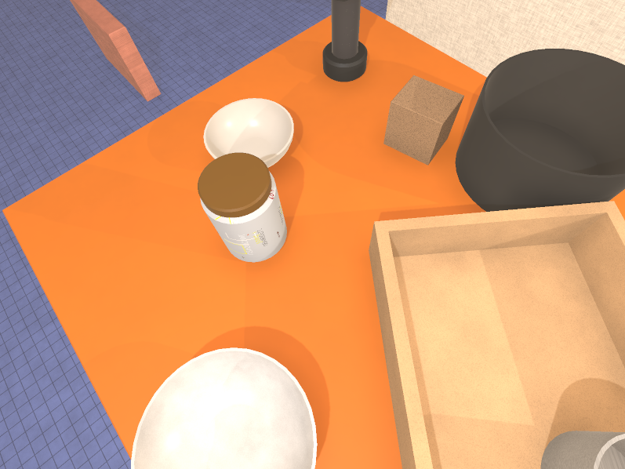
[request] Can you tell if the pot @ (549, 126) is closer to the camera than the box @ (421, 118)?
[reply] no
[request] the depth at the jar @ (243, 205) in inches?
[reply] 13.9 inches
[request] whats closer to the camera the point at (330, 359) or the bowl @ (250, 130)
[reply] the point at (330, 359)
[request] depth from camera for the point at (49, 45)
Use inches.
[reply] 82.9 inches
[request] Is the point at (136, 371) less than 7 inches away from where the picture was taken?
[reply] no
[request] What's farther from the viewpoint: the point at (577, 155) or the point at (589, 217)?
[reply] the point at (577, 155)
